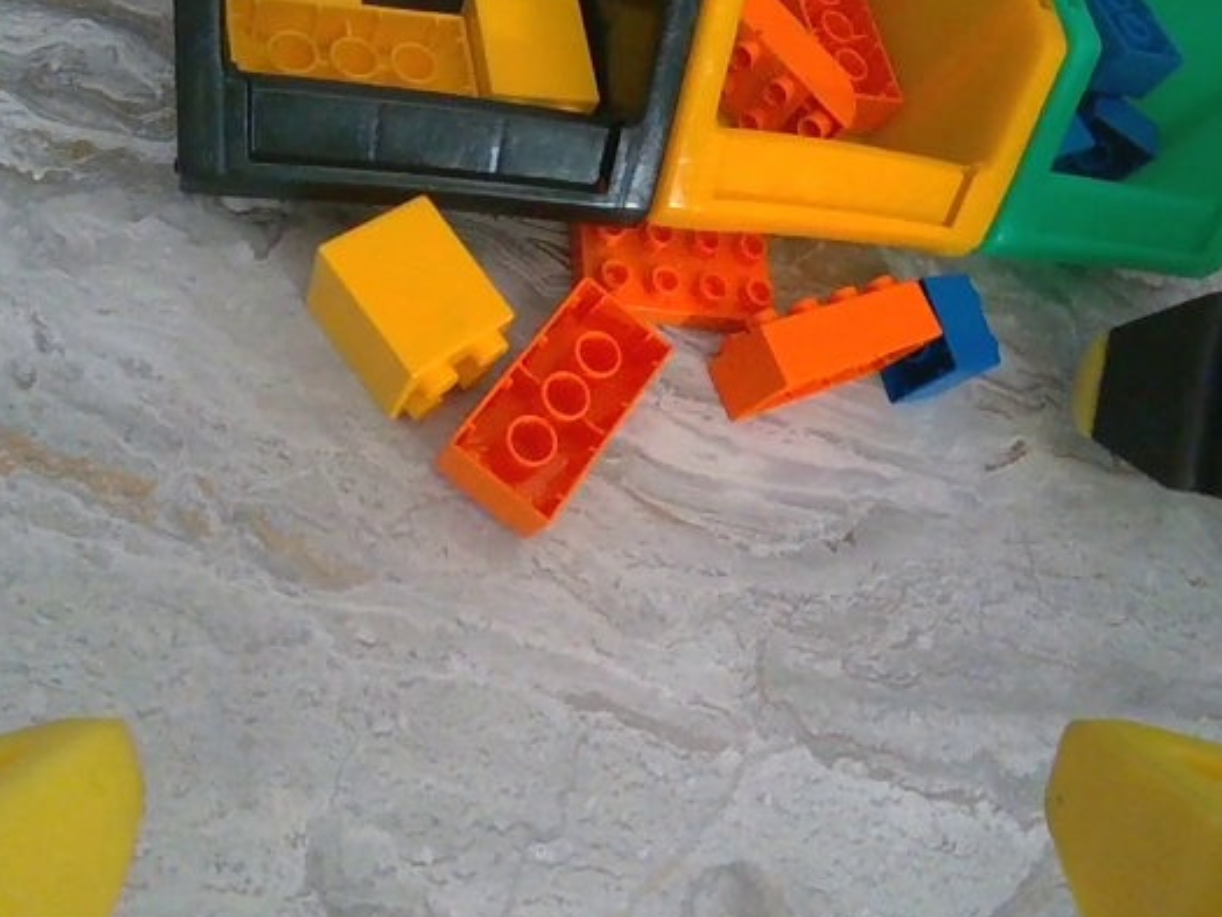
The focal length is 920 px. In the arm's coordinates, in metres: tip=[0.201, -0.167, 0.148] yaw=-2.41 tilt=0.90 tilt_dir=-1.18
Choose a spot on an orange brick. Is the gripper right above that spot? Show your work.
Orange brick: pixel (840, 339)
Where the gripper would land: (368, 787)
Error right in the image ≈ 0.118 m
Error up in the image ≈ 0.120 m
Image right, in the arm's axes = (cos(yaw), sin(yaw)) = (cos(-2.41), sin(-2.41)) = (-0.744, -0.668)
Image up, in the arm's axes = (-sin(yaw), cos(yaw)) = (0.668, -0.744)
Move = error right × image right + error up × image up = 0.118 × (-0.744, -0.668) + 0.120 × (0.668, -0.744) = (-0.008, -0.168) m
Goal = tip + move = (0.201, -0.167) + (-0.008, -0.168) = (0.193, -0.335) m
Length of the move = √((-0.008)² + (-0.168)²) = 0.168 m
Lined up (within 0.02 m)? 0.168 ≥ 0.02, so no
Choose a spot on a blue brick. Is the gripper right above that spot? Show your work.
Blue brick: pixel (1141, 54)
Where the gripper would land: (368, 787)
Error right in the image ≈ 0.245 m
Error up in the image ≈ 0.245 m
Image right, in the arm's axes = (cos(yaw), sin(yaw)) = (cos(-2.41), sin(-2.41)) = (-0.744, -0.668)
Image up, in the arm's axes = (-sin(yaw), cos(yaw)) = (0.668, -0.744)
Move = error right × image right + error up × image up = 0.245 × (-0.744, -0.668) + 0.245 × (0.668, -0.744) = (-0.019, -0.346) m
Goal = tip + move = (0.201, -0.167) + (-0.019, -0.346) = (0.182, -0.513) m
Length of the move = √((-0.019)² + (-0.346)²) = 0.347 m
Lined up (within 0.02 m)? 0.347 ≥ 0.02, so no
